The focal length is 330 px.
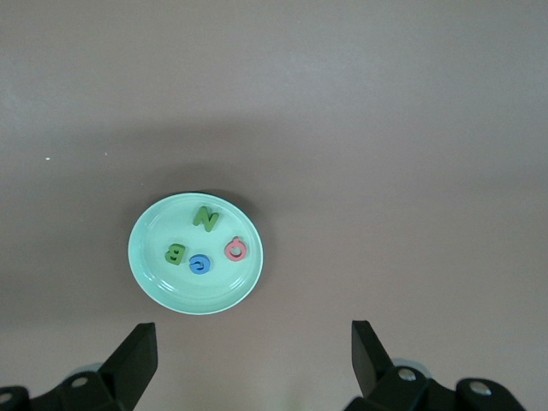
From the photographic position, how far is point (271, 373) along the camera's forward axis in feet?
1.94

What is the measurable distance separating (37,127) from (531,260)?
2.592ft

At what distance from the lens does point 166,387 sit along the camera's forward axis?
0.59 meters

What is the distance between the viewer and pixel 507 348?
601 millimetres

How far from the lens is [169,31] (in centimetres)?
42.7

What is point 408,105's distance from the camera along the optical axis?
46.8 centimetres

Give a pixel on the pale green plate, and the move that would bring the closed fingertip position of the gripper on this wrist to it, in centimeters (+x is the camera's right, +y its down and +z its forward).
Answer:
(145, 256), offset (-18.7, 1.6, 34.0)

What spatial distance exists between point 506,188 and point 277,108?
376mm

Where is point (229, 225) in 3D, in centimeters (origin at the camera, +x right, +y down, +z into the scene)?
(-7.1, 2.8, 50.3)

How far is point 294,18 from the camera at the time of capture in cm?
43.0

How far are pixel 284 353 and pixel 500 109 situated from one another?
0.52 m

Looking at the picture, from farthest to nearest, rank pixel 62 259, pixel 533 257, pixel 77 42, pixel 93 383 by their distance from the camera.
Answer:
pixel 533 257 → pixel 62 259 → pixel 77 42 → pixel 93 383

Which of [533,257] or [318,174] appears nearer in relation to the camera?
[318,174]

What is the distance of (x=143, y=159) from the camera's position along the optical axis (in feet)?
1.55

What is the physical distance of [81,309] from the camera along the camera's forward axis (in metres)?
0.54

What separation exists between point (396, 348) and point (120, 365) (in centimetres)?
58.1

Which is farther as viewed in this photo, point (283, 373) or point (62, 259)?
point (283, 373)

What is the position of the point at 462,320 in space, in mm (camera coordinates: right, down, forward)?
(329, 201, 579)
